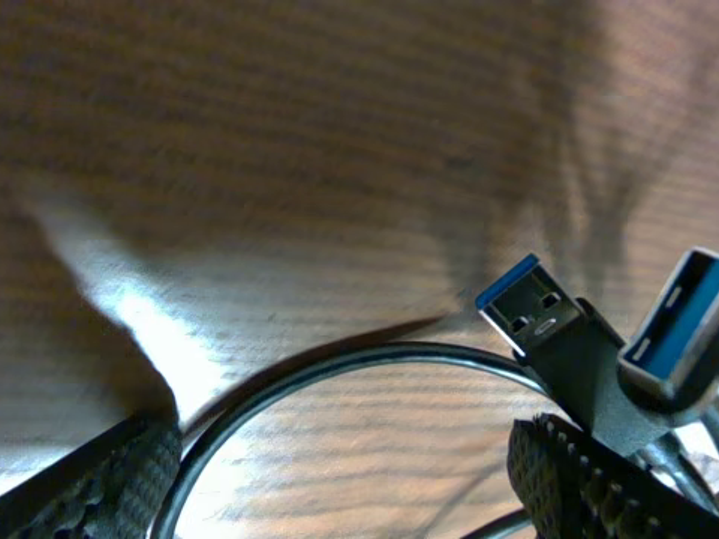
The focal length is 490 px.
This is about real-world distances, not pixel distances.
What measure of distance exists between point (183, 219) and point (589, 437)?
0.08 meters

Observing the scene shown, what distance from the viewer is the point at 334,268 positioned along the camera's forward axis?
0.10 metres

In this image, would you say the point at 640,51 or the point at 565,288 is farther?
the point at 565,288

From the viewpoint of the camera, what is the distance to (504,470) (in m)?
0.15

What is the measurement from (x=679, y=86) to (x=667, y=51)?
0.034ft

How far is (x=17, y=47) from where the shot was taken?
0.06 metres

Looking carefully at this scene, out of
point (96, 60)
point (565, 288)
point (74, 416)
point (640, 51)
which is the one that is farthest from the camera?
point (565, 288)

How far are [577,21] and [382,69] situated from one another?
4.4 centimetres

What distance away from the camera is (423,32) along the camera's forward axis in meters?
0.09

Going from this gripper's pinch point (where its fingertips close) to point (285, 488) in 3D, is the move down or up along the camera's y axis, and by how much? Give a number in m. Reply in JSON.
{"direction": "down", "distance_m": 0.020}

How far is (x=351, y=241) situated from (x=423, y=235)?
0.054ft

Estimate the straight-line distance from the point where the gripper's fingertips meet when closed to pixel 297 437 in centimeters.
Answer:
2.0

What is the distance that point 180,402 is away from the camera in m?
0.10

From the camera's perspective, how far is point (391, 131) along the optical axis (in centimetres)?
9.0

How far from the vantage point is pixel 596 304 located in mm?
138

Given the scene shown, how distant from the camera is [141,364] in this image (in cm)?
8.8

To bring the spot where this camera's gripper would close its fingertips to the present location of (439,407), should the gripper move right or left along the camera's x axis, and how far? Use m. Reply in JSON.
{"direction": "right", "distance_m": 0.025}

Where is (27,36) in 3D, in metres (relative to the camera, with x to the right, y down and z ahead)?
(-0.044, -0.031, 0.062)

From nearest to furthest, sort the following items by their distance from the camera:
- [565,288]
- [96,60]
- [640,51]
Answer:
1. [96,60]
2. [640,51]
3. [565,288]

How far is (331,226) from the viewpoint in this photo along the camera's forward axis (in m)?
0.09

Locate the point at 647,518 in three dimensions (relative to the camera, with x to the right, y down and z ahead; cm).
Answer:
(3.6, 3.1, 6.2)

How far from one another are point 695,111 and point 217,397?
13.3cm

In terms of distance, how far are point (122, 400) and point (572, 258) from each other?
4.30 inches

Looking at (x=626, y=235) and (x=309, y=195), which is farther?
(x=626, y=235)

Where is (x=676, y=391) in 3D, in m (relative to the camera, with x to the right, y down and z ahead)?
(0.050, 0.019, 0.078)

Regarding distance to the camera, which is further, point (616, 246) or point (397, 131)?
point (616, 246)

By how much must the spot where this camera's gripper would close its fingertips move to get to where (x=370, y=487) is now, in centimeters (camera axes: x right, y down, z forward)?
(0.7, 2.5, 3.6)
